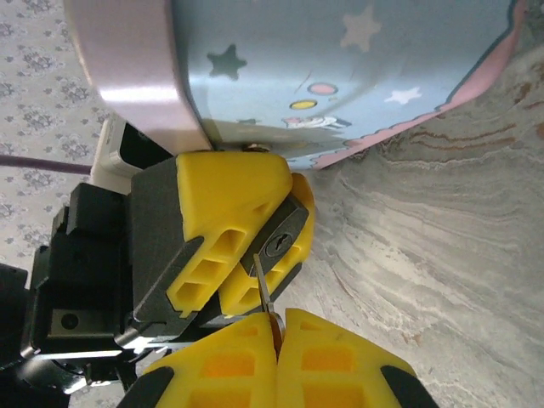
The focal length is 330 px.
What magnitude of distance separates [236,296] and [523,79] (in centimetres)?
11.6

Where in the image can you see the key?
(263, 289)

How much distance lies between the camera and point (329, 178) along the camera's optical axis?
0.205 metres

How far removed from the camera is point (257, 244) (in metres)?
0.117

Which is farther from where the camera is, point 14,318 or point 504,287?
point 14,318

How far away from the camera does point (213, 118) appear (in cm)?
9.0

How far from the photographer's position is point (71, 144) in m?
0.655

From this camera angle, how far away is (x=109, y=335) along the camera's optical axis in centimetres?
12.8

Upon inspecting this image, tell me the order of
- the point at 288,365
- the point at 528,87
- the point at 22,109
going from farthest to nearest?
the point at 22,109
the point at 528,87
the point at 288,365

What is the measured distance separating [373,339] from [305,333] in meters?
0.100

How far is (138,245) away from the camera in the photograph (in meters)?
0.121

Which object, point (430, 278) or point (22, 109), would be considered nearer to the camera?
point (430, 278)

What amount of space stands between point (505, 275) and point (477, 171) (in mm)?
32

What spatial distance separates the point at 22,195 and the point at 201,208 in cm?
69.4

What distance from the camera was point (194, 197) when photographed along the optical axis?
107mm

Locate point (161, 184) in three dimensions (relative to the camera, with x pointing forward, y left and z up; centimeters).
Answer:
(12.2, 4.1, 0.7)

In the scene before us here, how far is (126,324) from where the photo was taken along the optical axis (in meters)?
0.122

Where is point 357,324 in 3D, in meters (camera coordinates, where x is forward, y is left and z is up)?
(0.176, -0.045, -0.064)

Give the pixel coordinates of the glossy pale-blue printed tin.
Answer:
(339,76)

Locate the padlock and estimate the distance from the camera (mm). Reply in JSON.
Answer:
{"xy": [279, 241], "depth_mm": 119}
